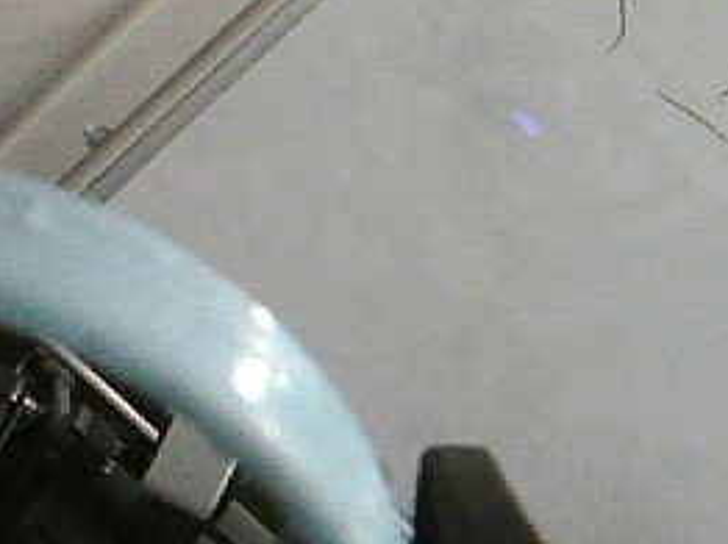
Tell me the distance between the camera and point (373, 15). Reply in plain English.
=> Point (373, 15) has a depth from the camera of 114.8 cm.
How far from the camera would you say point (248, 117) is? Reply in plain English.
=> The distance between the camera and point (248, 117) comes out to 117.7 cm.
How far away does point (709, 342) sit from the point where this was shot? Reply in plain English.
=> The scene depth at point (709, 342) is 119.5 cm.
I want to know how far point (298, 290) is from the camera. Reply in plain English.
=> The depth of point (298, 290) is 121.0 cm.
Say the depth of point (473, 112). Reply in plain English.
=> The estimated depth of point (473, 112) from the camera is 116.2 cm.
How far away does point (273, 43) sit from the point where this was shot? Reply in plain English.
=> Point (273, 43) appears at a camera distance of 115.7 cm.
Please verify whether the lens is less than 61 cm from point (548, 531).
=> No.
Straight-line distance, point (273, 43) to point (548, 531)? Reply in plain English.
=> Point (273, 43) and point (548, 531) sit about 50.2 cm from each other.
